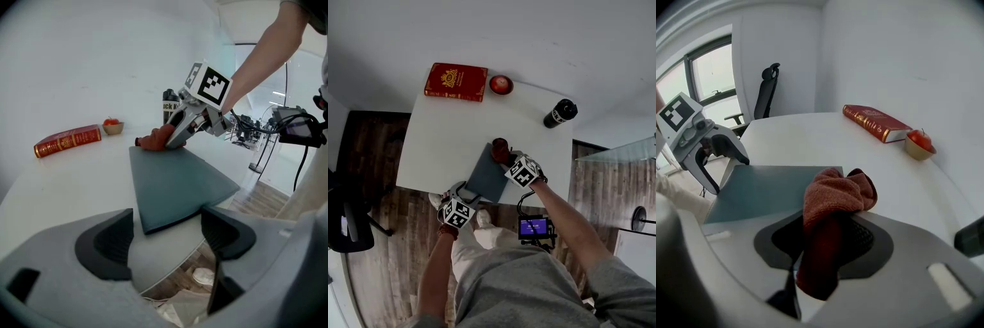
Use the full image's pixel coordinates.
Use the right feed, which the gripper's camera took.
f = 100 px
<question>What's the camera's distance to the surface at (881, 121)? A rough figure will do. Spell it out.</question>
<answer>twenty-nine centimetres</answer>
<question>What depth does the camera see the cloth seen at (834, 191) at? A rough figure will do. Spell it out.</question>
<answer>nine centimetres</answer>
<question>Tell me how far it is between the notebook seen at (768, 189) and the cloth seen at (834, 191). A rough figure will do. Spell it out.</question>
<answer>eleven centimetres</answer>
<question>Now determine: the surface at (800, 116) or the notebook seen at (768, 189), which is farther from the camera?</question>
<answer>the surface at (800, 116)</answer>
